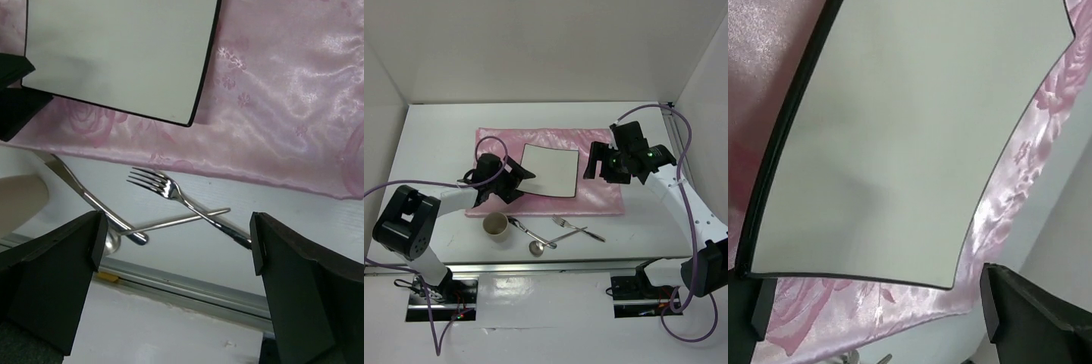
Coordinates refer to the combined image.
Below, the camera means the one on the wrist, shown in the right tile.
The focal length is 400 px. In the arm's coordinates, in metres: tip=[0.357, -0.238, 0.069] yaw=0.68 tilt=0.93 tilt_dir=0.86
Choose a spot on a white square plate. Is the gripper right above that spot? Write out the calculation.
White square plate: pixel (892, 130)
Spot straight below the gripper: (811, 231)
Offset right in the picture ≈ 0.064 m
Offset up in the picture ≈ 0.017 m
Picture right, in the arm's axes = (cos(yaw), sin(yaw)) = (cos(0.68), sin(0.68)) = (0.778, 0.629)
Picture up, in the arm's axes = (-sin(yaw), cos(yaw)) = (-0.629, 0.778)
Move = offset right · picture right + offset up · picture up = 0.064 · (0.778, 0.629) + 0.017 · (-0.629, 0.778) = (0.039, 0.053) m
Goal = tip + move = (0.357, -0.238) + (0.039, 0.053) = (0.396, -0.185) m
Distance to move = √(0.039² + 0.053²) = 0.066 m
Lined up (within 0.02 m)? 0.066 ≥ 0.02, so no
